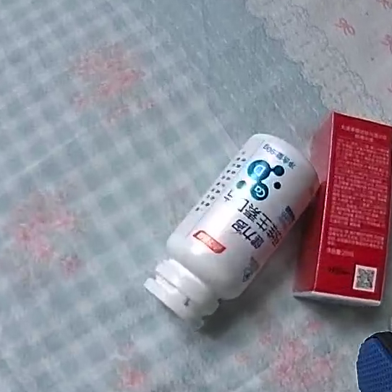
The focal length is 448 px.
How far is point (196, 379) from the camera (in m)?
0.246
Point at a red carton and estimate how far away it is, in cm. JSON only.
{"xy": [348, 211], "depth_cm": 22.8}
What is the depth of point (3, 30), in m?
0.292
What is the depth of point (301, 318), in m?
0.255
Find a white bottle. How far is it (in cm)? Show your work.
Location: (231, 228)
Opposite edges: (170, 308), (298, 150)
Apparent size = sqrt((298 - 170)^2 + (308 - 150)^2) = 203 px
Physical size ≈ 10.6 cm
Depth = focal length * physical size / apparent size = 448 * 10.6 / 203 = 23.4 cm
